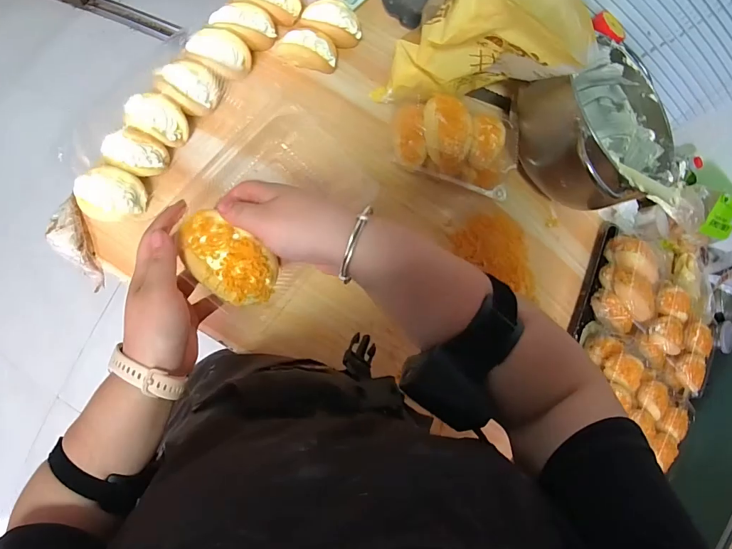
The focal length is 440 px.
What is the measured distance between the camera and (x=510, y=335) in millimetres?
289

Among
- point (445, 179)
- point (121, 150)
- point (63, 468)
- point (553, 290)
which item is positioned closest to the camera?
point (63, 468)

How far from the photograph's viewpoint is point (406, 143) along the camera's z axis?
556 millimetres

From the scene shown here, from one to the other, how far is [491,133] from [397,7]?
253mm

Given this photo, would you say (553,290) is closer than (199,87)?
No

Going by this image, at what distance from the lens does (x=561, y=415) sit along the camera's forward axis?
28.4cm

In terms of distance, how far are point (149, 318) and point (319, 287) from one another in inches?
12.00

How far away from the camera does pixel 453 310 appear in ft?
0.975

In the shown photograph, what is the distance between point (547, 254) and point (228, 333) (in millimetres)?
500

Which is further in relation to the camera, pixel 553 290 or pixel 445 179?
pixel 553 290

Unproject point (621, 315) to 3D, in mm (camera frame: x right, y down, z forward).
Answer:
(443, 59, 652)

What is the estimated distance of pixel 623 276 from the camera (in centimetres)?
63.6

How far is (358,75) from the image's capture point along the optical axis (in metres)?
0.601

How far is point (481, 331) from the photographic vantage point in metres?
0.290

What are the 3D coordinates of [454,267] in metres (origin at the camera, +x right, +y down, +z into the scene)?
(0.062, -0.005, 0.300)

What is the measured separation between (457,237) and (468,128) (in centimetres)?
15.5

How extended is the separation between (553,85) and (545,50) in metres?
0.116

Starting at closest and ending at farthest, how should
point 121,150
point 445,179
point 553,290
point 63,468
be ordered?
point 63,468
point 121,150
point 445,179
point 553,290

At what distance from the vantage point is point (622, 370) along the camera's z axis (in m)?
0.592

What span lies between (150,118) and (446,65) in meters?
0.380

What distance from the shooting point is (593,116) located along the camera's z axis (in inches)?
25.31

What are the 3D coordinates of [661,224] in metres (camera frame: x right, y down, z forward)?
(0.570, -0.101, 0.685)
